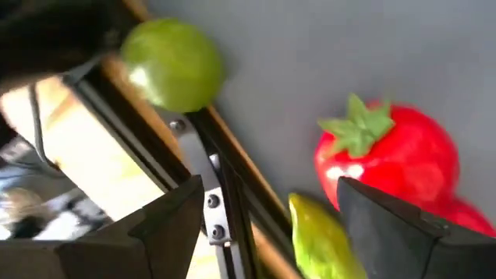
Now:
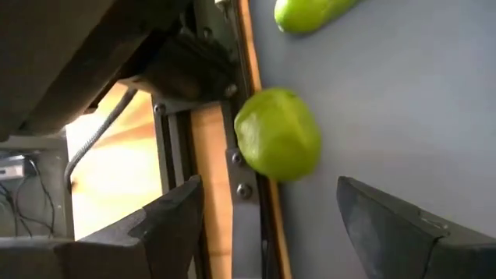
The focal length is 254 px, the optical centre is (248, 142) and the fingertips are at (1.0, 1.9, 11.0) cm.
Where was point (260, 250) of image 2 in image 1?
[210, 168]
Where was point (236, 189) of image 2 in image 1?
[170, 125]
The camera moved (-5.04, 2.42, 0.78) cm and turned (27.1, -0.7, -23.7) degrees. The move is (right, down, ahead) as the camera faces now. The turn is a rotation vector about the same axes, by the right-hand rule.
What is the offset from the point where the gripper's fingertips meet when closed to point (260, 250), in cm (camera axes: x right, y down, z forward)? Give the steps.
Same point in image 1: (210, 168)
Lens distortion: small
With the camera's turn undone = (210, 168) rotated by (-27.1, 0.7, 23.7) degrees = (171, 280)
Parallax in x = 171 − 260 = -89 px
Pixels from centre = 171 − 248 = -77 px
Depth = (focal length × move right − pixels from centre × move ahead) / parallax = (254 × (-5.04) − (-77) × 0.78) / (-89) = (-1280.16 − (-60.06)) / (-89) = -1220.1 / (-89) = 13.7 cm
Right of the camera = (x − centre x) × depth / focal length = (260 − 248) × 13.7 / 254 = 0.6 cm
Down from the camera = (y − centre y) × depth / focal length = (250 − 142) × 13.7 / 254 = 5.8 cm
From the fingertips = (right, down, depth) − fingertips = (0.6, 5.8, 13.7) − (1.0, 1.9, 11.0) = (-0.4, 3.9, 2.7) cm
Is that point where the fingertips would close? no
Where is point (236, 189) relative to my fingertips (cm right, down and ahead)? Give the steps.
Same point in image 1: (170, 125)
Lens distortion: small
With the camera's turn undone = (170, 125) rotated by (-27.1, 0.7, 23.7) degrees = (158, 215)
Parallax in x = 158 − 236 = -78 px
Pixels from centre = 158 − 248 = -90 px
Depth = (focal length × move right − pixels from centre × move ahead) / parallax = (254 × (-5.04) − (-90) × 0.78) / (-78) = (-1280.16 − (-70.2)) / (-78) = -1209.96 / (-78) = 15.5 cm
Right of the camera = (x − centre x) × depth / focal length = (236 − 248) × 15.5 / 254 = -0.7 cm
Down from the camera = (y − centre y) × depth / focal length = (189 − 142) × 15.5 / 254 = 2.9 cm
From the fingertips = (right, down, depth) − fingertips = (-0.7, 2.9, 15.5) − (1.0, 1.9, 11.0) = (-1.7, 1.0, 4.5) cm
Is that point where the fingertips would close? no
